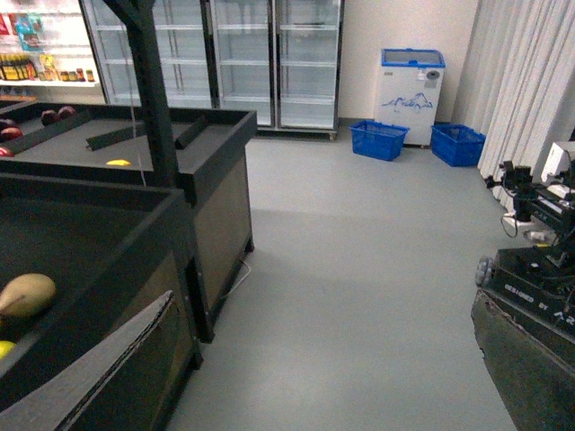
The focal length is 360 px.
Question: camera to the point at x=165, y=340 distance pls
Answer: 0.092 m

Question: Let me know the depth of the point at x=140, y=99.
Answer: 0.889 m

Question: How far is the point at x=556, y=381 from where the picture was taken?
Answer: 0.071 m

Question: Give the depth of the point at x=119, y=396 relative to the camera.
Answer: 0.074 m

